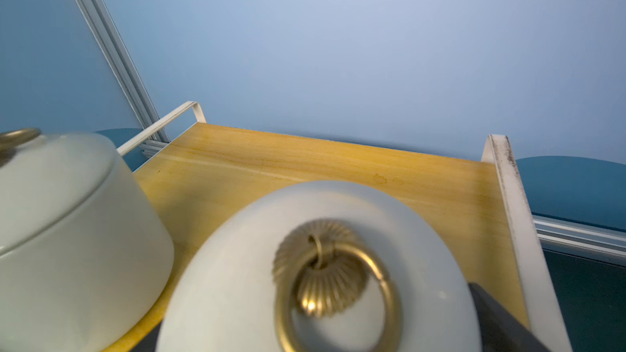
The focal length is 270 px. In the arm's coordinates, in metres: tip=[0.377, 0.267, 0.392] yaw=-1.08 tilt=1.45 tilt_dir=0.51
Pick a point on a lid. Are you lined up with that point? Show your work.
Lid: pixel (245, 348)
Where the gripper would land if it went straight down: (328, 309)
Gap right in the image: about -0.015 m
Gap up in the image: about -0.025 m
Image right, in the arm's axes = (cos(yaw), sin(yaw)) = (cos(-1.08), sin(-1.08)) = (0.471, -0.882)
Image up, in the arm's axes = (-sin(yaw), cos(yaw)) = (0.882, 0.471)
Move = gap right * image right + gap up * image up = -0.015 * (0.471, -0.882) + (-0.025) * (0.882, 0.471) = (-0.029, 0.001) m
Goal = tip + move = (0.377, 0.267) + (-0.029, 0.001) = (0.348, 0.268) m
Distance to move = sqrt((-0.029)^2 + 0.001^2) = 0.029 m
Lined up (within 0.02 m)? 0.029 >= 0.02, so no
